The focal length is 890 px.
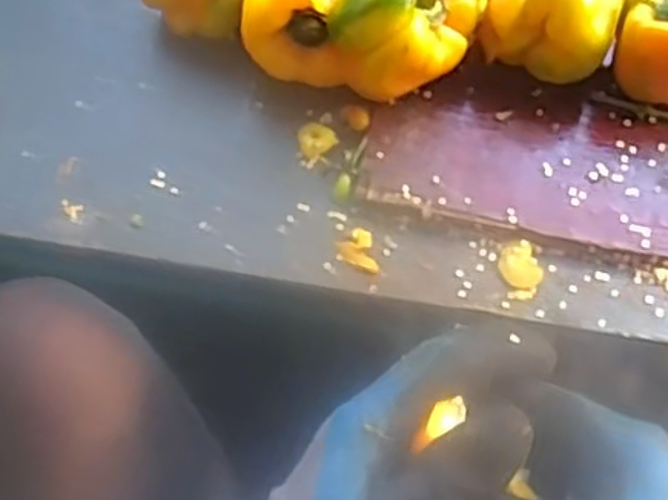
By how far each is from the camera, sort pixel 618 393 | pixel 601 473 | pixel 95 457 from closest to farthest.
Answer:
pixel 601 473
pixel 95 457
pixel 618 393

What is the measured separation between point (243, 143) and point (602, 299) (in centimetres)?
24.4

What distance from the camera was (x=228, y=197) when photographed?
55.6cm

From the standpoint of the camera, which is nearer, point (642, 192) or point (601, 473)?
point (601, 473)

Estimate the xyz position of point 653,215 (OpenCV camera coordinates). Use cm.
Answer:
(19.4, -2.1, 53.6)

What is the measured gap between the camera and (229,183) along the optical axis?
22.07 inches

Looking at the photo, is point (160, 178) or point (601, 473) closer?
point (601, 473)

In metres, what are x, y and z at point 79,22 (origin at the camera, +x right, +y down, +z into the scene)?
(-0.173, -0.155, 0.617)

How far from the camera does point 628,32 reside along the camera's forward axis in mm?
536

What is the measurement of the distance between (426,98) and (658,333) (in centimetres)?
20.5

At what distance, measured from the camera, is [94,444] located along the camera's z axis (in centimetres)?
39.1

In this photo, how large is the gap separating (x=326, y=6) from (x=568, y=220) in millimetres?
196

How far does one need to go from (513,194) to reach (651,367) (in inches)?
14.13

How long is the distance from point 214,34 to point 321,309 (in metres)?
0.199

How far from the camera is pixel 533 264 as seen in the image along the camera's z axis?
531 millimetres

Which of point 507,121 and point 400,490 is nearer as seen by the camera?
point 400,490

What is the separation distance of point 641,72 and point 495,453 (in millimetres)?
312

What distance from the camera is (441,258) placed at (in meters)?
0.534

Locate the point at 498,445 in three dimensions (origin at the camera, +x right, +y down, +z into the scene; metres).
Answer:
(0.062, 0.074, 0.335)

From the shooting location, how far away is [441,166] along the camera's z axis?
1.810 feet

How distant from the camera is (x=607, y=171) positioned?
55.1 centimetres

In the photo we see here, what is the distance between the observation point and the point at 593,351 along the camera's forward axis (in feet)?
2.731

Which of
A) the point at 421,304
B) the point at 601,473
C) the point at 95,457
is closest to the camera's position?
the point at 601,473
